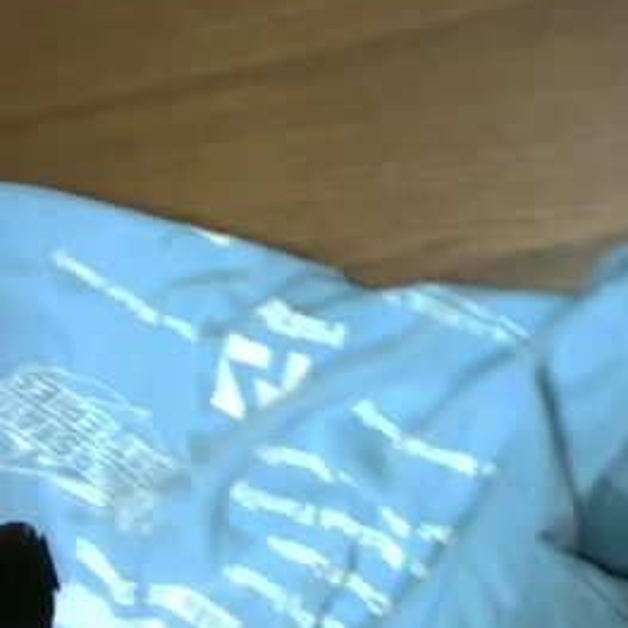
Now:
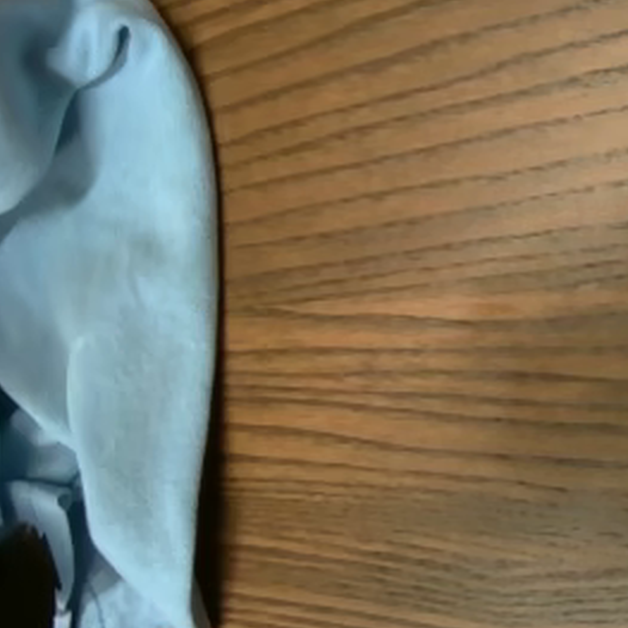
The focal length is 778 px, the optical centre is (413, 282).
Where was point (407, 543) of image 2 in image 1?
out of view
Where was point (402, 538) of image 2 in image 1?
out of view
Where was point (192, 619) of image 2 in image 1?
out of view
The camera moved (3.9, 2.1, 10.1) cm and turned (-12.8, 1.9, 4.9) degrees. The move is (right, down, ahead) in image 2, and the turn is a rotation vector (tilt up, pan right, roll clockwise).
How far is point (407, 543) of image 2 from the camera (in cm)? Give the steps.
In image 1: out of view, so can't triangulate
Depth by eye ≈ 21.9 cm
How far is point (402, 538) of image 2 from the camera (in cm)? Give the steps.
In image 1: out of view, so can't triangulate
Depth by eye ≈ 21.9 cm
